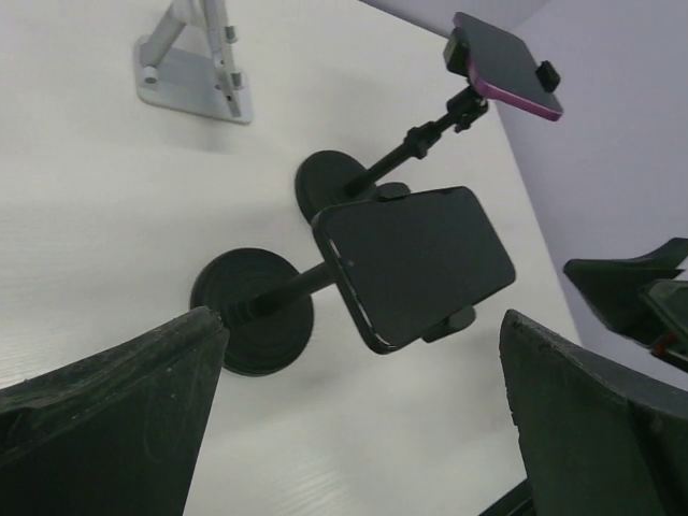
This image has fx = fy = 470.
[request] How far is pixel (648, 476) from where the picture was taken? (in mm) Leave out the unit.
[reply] 63
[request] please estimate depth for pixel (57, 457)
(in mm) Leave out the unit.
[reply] 76
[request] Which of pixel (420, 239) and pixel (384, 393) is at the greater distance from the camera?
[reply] pixel (384, 393)
